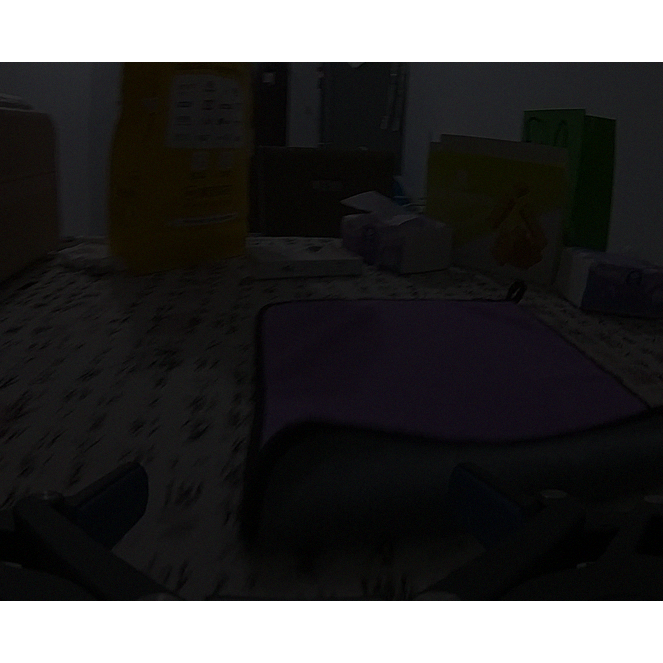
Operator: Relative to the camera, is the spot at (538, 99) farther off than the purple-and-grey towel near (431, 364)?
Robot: Yes.
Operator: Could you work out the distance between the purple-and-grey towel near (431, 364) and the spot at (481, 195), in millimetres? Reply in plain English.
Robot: 392 mm or so.
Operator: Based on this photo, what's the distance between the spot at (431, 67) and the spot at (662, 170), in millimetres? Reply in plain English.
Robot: Somewhere around 1956 mm.
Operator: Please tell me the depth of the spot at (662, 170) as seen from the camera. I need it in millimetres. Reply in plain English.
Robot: I'd estimate 859 mm.
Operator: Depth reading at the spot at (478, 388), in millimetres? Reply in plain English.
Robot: I'd estimate 321 mm.
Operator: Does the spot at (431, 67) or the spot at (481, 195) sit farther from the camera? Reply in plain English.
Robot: Farther: the spot at (431, 67)
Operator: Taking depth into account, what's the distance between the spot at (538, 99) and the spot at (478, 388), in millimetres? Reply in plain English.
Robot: Best guess: 1481 mm.
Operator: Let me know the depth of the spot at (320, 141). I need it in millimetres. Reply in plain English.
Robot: 3241 mm from the camera.
